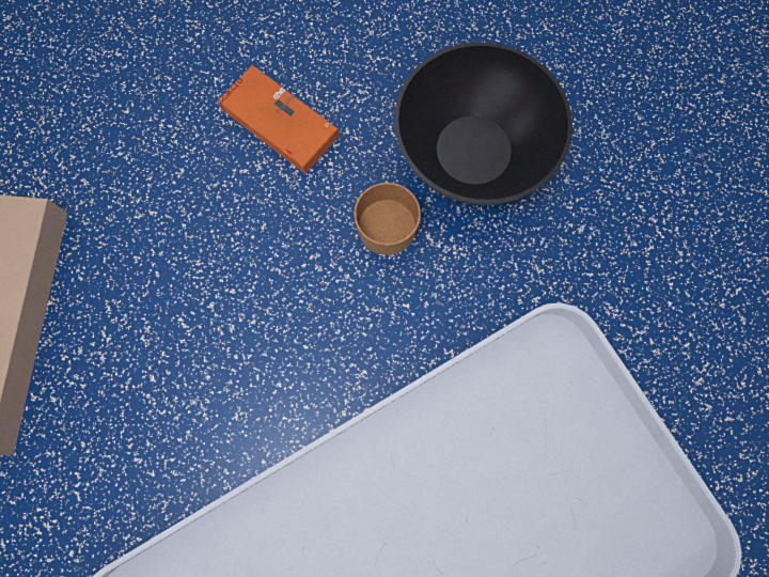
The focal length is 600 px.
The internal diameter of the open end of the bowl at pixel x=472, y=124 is 10.6 cm.
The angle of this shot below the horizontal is 76 degrees.
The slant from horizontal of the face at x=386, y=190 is 87 degrees.
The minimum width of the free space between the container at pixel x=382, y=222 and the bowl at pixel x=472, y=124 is 1.1 cm.
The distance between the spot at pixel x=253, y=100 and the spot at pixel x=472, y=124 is 15.2 cm.
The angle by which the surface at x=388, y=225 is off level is 0 degrees.
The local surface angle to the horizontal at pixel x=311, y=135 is 0 degrees.
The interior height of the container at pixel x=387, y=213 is 2.3 cm.
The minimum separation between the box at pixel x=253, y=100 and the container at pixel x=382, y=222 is 4.7 cm.
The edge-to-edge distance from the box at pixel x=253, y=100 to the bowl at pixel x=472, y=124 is 4.7 cm.
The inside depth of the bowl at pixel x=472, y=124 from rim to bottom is 4.0 cm.
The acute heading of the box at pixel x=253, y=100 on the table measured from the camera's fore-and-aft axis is 51 degrees.
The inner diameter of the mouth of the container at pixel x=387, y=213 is 4.0 cm.
